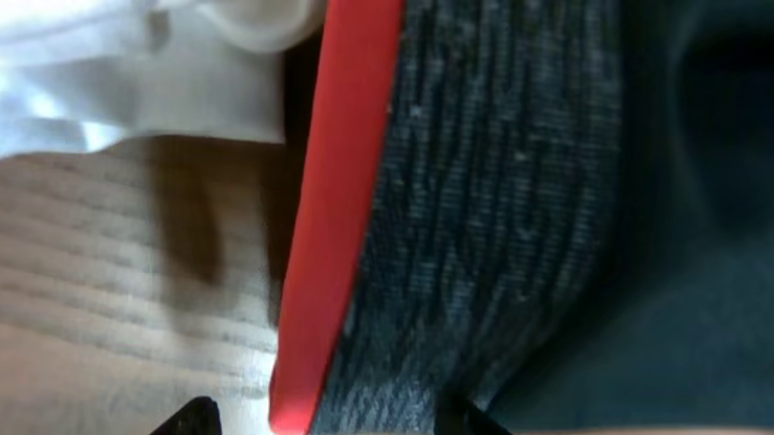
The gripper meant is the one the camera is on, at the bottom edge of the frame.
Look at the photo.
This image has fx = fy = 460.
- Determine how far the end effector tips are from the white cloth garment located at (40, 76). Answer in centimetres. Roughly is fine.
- about 8cm
